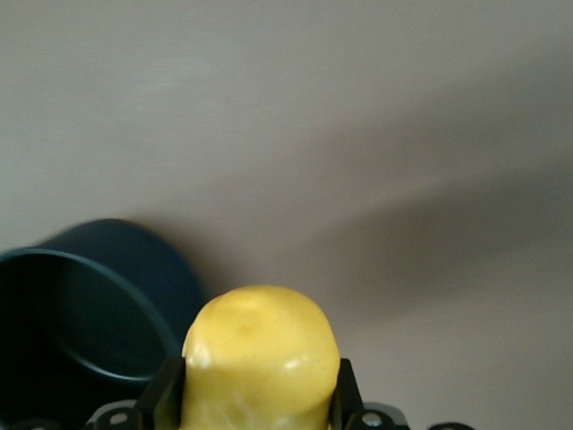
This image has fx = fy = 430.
How long would a straight line from pixel (469, 367) to pixel (225, 318) be in millimetres? Return JSON.
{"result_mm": 267}
What's the extra depth of pixel (370, 335) beyond pixel (225, 318) in millimetres? Return JSON.
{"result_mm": 195}
how far pixel (370, 335) from pixel (294, 42)
In millimetres, please. Return JSON.
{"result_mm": 229}
What's the distance from my viewpoint to pixel (10, 135) in millimetres? Return JSON.
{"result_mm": 340}
I'm trying to figure out if pixel (469, 367) or pixel (294, 42) is closer to the camera. Which? Return JSON.
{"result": "pixel (294, 42)"}
Pixel (468, 44) — depth in millimetres? Return JSON.
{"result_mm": 278}
What's the length of the vector from pixel (345, 344) to pixel (10, 135) in millimetres? Return JSON.
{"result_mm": 317}
